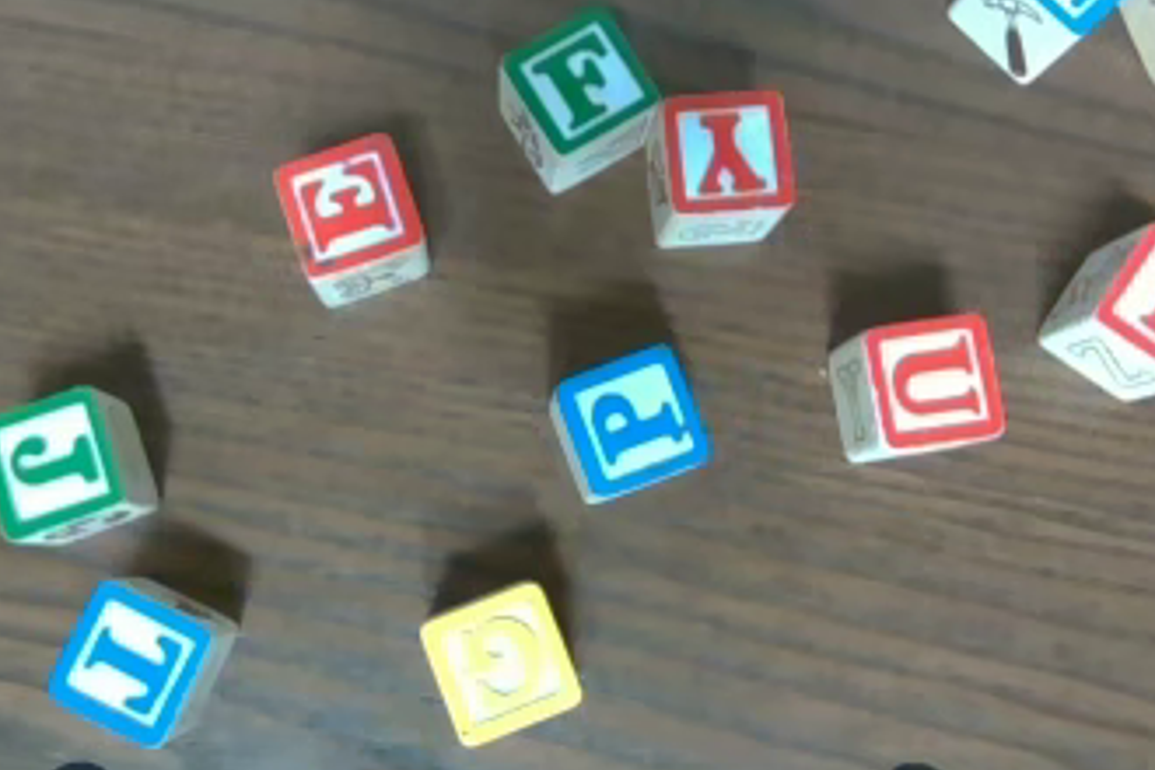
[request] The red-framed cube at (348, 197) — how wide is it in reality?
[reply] 0.030 meters.
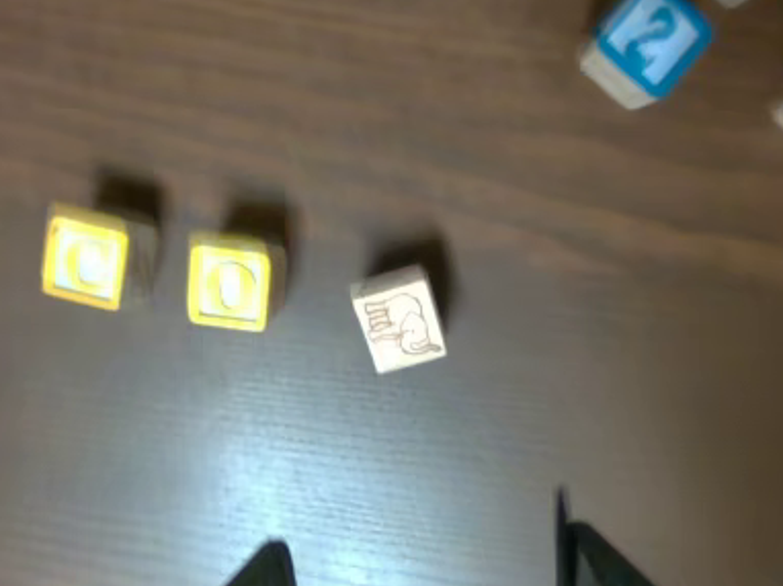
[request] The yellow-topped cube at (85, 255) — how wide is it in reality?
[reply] 0.031 meters.
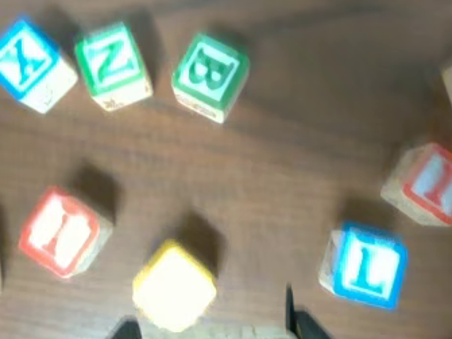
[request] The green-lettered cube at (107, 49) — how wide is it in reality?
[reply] 0.029 meters.
